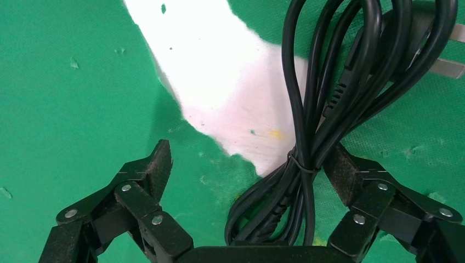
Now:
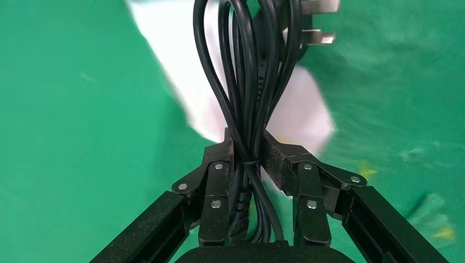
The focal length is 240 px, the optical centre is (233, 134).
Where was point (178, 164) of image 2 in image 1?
[128, 136]
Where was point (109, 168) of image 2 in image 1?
[50, 142]
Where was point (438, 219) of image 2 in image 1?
hidden
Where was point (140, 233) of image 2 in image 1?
on the gripper
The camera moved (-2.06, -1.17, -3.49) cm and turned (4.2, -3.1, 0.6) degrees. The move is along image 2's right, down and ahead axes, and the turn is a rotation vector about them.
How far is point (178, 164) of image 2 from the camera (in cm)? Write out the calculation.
In image 1: (128, 136)
Lens distortion: small
With the camera's turn undone = (128, 136) rotated by (-4.2, 3.1, -0.6) degrees = (143, 154)
Parallax in x = 143 - 178 = -35 px
Pixels from centre = 143 - 233 = -90 px
Depth = (focal length · move right - pixels from centre · move ahead) / parallax = (240 · (-2.06) - (-90) · (-3.49)) / (-35) = (-494.4 - 314.1) / (-35) = -808.5 / (-35) = 23.1 cm
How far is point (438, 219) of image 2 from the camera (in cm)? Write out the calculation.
In image 1: hidden, so can't triangulate
Depth ≈ 18.0 cm
